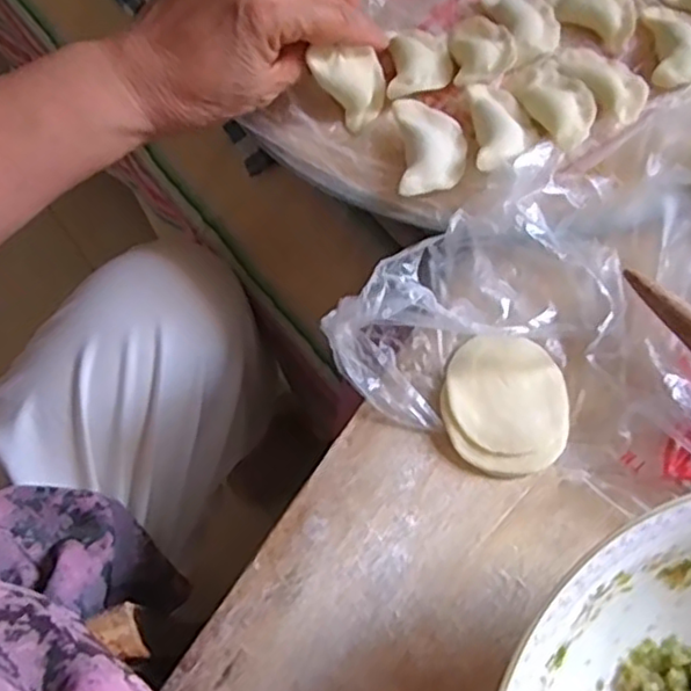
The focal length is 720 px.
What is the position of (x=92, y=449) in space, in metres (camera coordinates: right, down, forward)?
(-0.145, 0.059, 0.411)

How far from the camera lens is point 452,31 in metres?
0.398

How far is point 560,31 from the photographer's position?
39.9 cm

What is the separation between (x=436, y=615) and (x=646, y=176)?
0.222 m

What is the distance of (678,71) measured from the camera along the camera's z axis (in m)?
0.378

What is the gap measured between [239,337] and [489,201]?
7.62 inches

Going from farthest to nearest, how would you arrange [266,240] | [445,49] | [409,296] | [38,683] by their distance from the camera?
[266,240]
[445,49]
[409,296]
[38,683]

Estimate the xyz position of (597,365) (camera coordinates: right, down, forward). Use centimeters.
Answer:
(11.3, 0.9, 32.7)

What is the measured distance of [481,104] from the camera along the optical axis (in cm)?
37.2

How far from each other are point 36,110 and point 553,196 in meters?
0.238

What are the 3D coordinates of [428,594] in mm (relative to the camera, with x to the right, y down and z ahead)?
(35, 104, 304)

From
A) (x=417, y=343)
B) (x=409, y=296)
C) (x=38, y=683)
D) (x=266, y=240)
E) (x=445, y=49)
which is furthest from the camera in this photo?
(x=266, y=240)

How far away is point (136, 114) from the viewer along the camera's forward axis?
0.327 m

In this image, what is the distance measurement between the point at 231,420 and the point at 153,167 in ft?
0.706

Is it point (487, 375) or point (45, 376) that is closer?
point (487, 375)

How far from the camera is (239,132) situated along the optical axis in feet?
1.610

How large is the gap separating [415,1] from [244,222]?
185 mm

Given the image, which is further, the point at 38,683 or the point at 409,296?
the point at 409,296

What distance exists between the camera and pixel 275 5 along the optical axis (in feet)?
1.038

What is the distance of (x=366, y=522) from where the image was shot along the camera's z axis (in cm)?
31.4

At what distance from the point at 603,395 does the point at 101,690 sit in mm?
236

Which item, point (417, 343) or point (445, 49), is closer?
point (417, 343)

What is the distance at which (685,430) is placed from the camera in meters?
0.315
